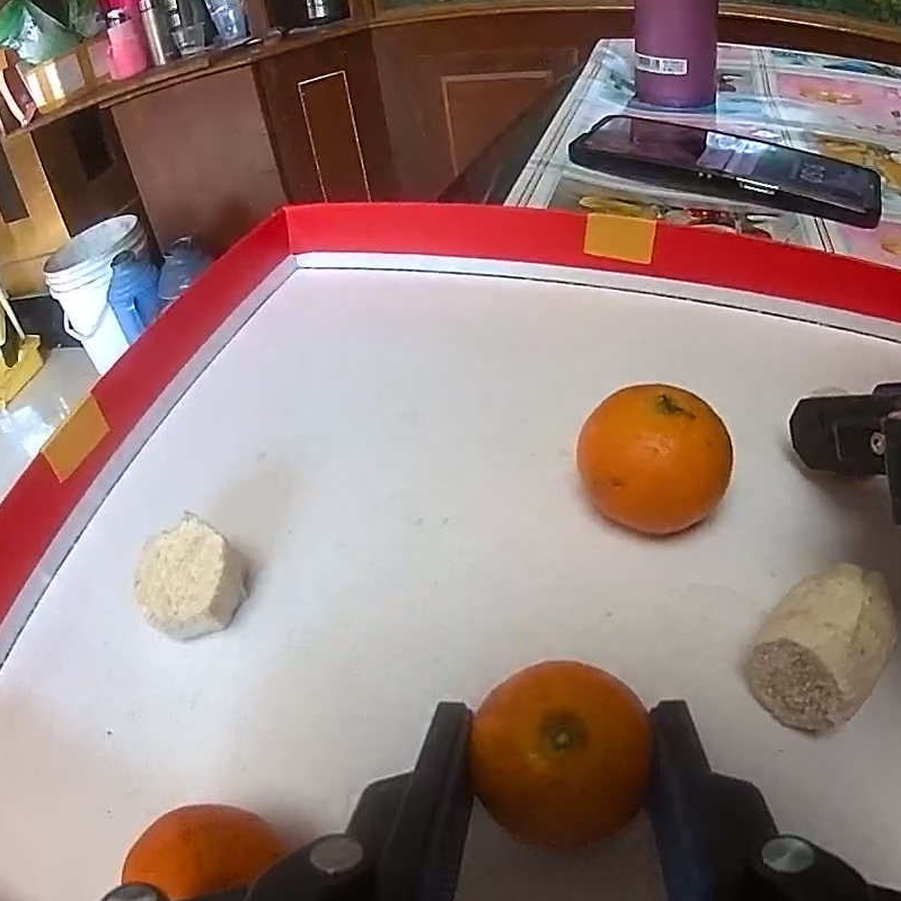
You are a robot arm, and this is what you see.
the depth move for the purple flask @ column 674, row 38 to reach the orange @ column 655, row 456, relative to the camera, is closer
Looking at the image, the orange @ column 655, row 456 is positioned relative to the purple flask @ column 674, row 38 in this vertical direction: down.
The direction the orange @ column 655, row 456 must move sideways to be horizontally centred in the image is left.
For the purple flask @ column 674, row 38 to be centred across the width of the image, it must move to the left.
